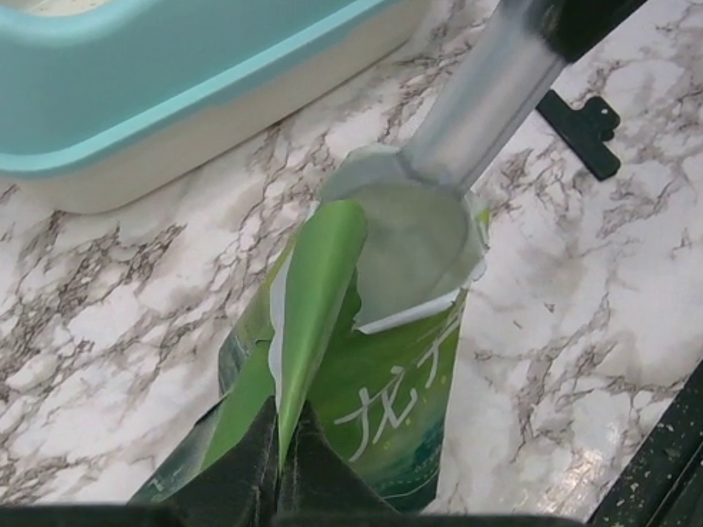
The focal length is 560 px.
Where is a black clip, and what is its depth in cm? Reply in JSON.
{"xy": [587, 127], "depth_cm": 48.4}
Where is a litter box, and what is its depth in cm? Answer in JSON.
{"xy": [89, 99], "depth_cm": 36.4}
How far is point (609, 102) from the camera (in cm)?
51.0
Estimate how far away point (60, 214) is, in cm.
47.7
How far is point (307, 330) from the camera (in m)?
0.12
